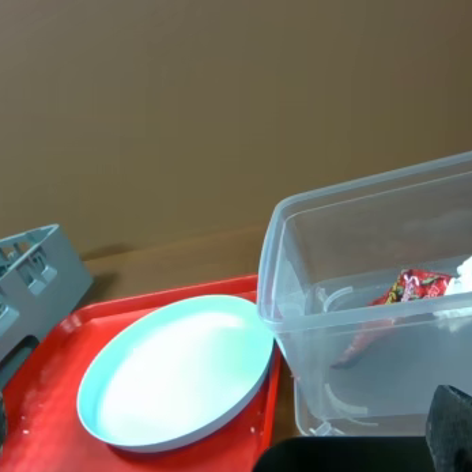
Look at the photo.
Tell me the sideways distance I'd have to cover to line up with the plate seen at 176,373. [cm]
About 3.8 centimetres to the left.
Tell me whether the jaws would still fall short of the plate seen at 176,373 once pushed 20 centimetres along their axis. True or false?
True
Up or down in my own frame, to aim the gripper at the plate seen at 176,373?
Move down.
